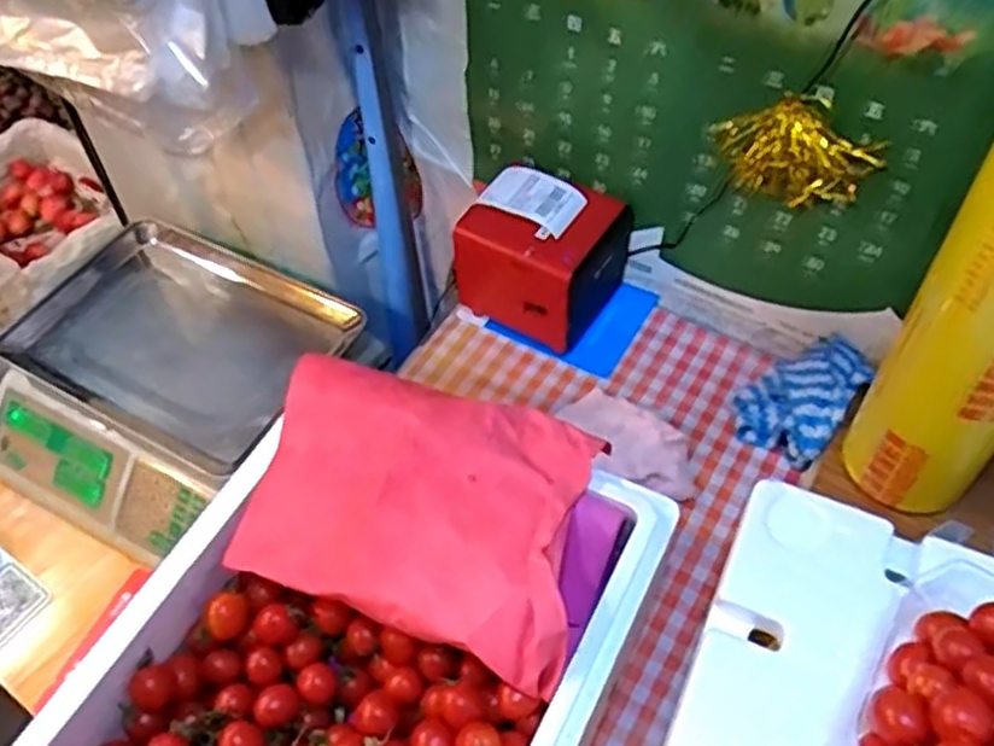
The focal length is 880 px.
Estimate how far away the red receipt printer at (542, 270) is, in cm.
84.5
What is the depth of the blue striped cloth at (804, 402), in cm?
77.9
